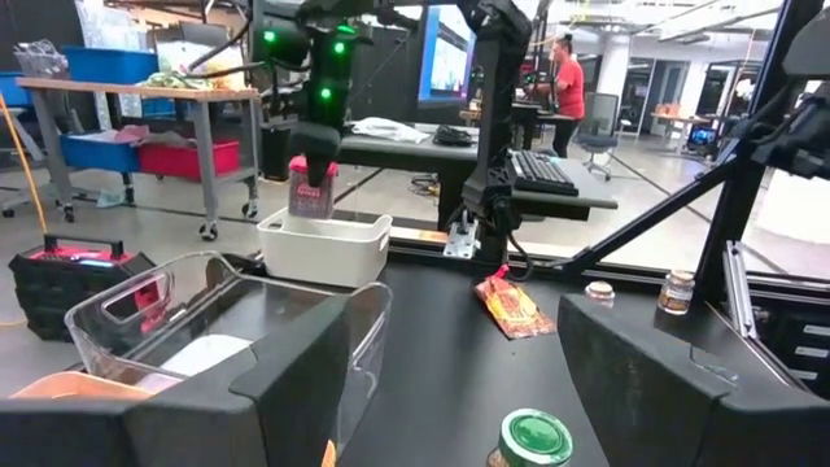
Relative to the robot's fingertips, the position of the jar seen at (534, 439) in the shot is lower.
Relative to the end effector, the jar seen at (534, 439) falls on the right.
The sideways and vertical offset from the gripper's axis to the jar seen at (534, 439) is 6 centimeters right and 15 centimeters down.
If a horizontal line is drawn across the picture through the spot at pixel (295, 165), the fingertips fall below it.
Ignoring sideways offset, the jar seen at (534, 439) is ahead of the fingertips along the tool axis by 11 centimeters.
